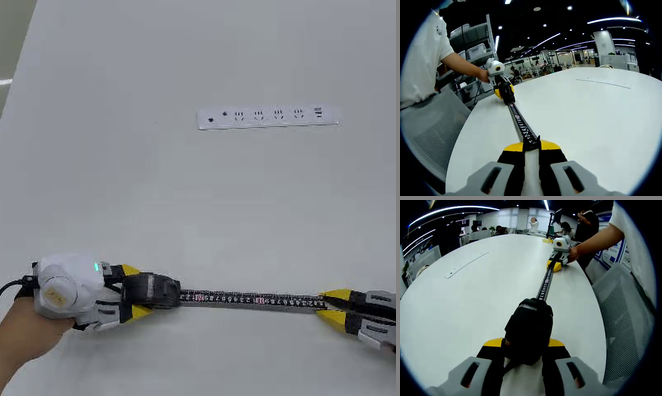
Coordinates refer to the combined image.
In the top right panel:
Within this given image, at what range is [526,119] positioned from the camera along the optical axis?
202mm

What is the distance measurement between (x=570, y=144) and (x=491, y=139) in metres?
0.15

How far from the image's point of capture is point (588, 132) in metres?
0.11

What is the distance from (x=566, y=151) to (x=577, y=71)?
0.75 m

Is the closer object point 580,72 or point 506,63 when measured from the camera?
point 580,72

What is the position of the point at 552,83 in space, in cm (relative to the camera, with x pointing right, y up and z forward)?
(10.8, 9.3, 45.0)

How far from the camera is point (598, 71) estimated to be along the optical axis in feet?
1.63

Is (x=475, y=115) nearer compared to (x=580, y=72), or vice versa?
(x=475, y=115)

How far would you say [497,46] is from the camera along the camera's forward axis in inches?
137.72

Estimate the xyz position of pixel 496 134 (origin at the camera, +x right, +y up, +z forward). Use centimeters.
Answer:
(-7.9, -7.5, 17.3)

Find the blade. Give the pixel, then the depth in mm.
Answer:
(520, 124), 169 mm

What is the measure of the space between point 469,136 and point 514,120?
0.14 meters

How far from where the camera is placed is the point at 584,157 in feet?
0.26

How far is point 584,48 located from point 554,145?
6.74 m

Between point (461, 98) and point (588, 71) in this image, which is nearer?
point (588, 71)

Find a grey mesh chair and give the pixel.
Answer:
(429,131)

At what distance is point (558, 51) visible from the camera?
496.8 cm

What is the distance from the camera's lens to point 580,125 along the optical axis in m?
0.13

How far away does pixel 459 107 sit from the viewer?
34.2 centimetres
